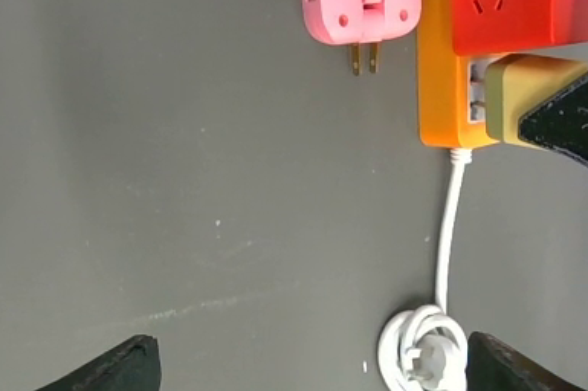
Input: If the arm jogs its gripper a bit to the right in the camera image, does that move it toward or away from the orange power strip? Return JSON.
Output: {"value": "toward"}
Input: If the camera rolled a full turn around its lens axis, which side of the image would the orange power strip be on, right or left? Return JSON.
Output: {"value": "right"}
